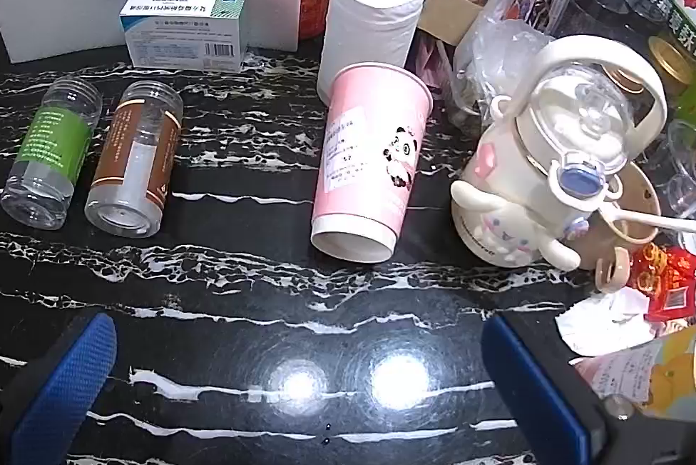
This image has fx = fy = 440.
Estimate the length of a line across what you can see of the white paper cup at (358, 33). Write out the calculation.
True size ≈ 7.5 cm
Edges: (325, 29), (412, 41)
Size in the image = √((412 - 325)² + (41 - 29)²) = 88 px
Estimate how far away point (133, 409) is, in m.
0.269
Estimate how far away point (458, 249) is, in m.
0.351
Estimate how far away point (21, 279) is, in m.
0.313
